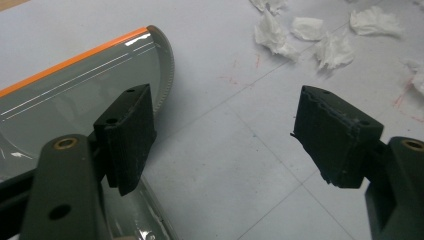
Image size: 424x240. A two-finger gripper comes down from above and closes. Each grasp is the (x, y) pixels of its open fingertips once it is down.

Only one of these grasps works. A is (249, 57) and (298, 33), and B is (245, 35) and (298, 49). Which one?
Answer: A

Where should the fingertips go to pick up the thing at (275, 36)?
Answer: [[249, 54], [288, 27]]

